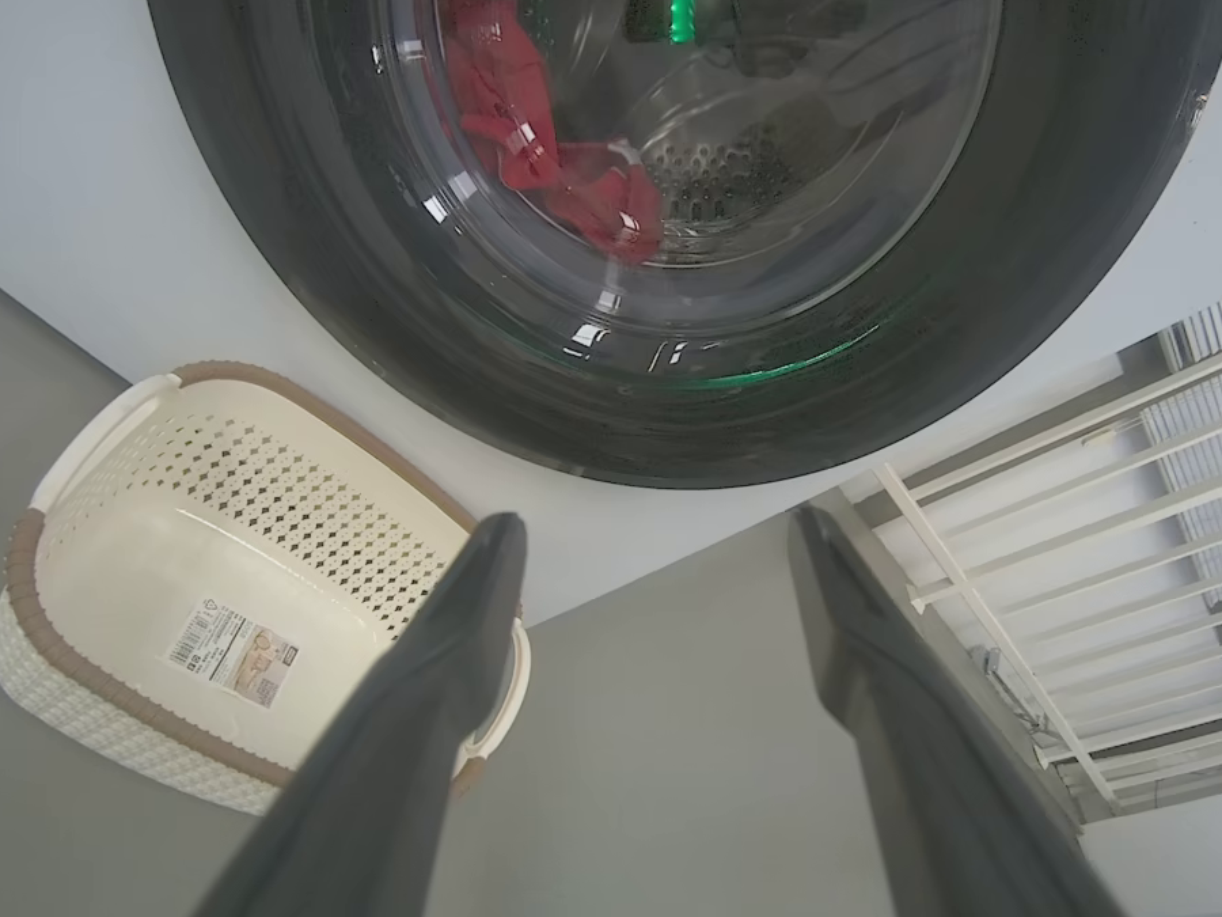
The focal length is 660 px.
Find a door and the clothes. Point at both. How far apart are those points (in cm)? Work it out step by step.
Door: pixel (329, 288), depth ≈ 36.9 cm
Clothes: pixel (539, 151), depth ≈ 43.4 cm
Gap across the image ≈ 15.4 cm
Depth gap = 43.4 - 36.9 = 6.5 cm
Straight-line distance = sqrt(gap across the image^2 + depth gap^2) = sqrt(15.4^2 + 6.5^2) = 16.7 cm
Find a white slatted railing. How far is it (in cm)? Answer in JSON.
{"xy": [1143, 518], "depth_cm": 160.9}
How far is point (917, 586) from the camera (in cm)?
193.2
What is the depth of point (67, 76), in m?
0.336
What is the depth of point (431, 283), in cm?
37.1
